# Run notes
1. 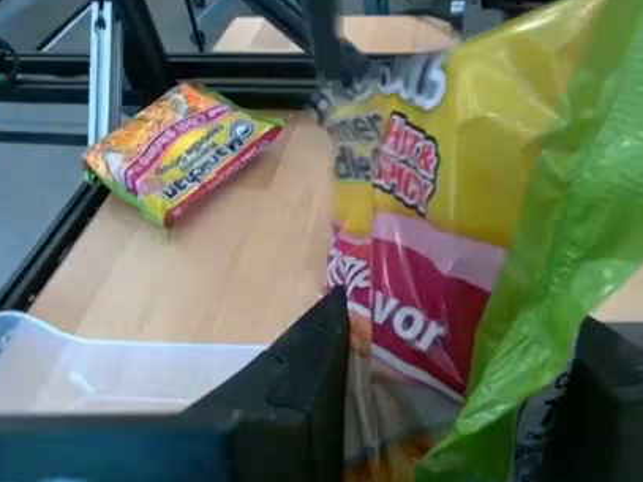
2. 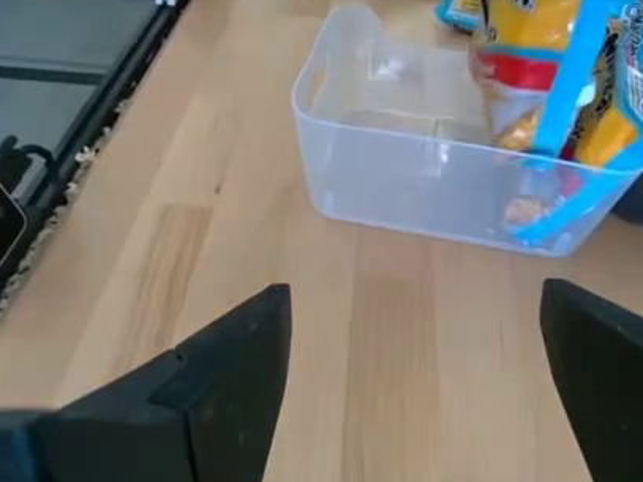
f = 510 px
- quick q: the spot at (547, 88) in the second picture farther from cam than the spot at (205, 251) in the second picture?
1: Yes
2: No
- 2
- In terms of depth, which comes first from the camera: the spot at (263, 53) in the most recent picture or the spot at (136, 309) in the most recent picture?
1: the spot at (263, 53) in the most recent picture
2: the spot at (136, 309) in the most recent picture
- 2
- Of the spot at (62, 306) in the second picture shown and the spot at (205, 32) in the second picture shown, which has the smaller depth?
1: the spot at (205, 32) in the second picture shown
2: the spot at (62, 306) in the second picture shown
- 2
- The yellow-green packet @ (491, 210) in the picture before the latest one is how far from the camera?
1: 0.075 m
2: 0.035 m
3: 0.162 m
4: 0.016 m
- 1
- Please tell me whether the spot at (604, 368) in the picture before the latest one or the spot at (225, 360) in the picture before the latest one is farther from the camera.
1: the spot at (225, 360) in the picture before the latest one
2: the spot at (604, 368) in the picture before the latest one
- 1
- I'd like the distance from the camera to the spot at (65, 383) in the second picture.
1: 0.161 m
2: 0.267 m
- 2
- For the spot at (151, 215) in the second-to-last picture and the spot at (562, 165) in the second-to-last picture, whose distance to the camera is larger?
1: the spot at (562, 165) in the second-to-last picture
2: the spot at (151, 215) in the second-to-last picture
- 2
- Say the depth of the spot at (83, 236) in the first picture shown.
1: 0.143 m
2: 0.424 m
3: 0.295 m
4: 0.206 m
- 2
